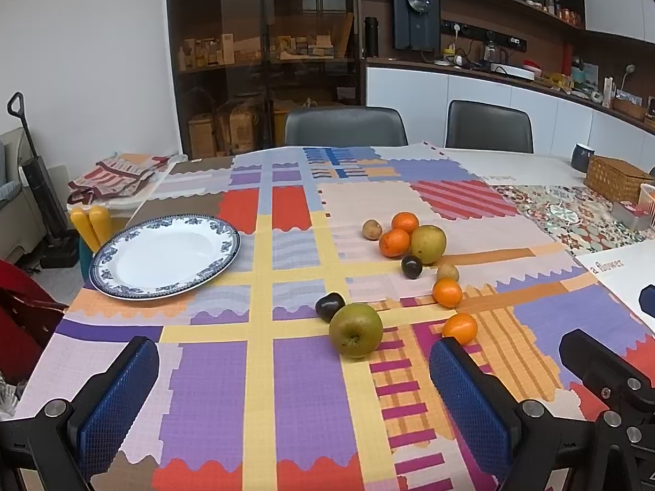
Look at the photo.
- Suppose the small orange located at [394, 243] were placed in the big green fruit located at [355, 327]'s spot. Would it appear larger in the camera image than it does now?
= yes
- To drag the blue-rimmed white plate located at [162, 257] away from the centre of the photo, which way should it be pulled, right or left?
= left
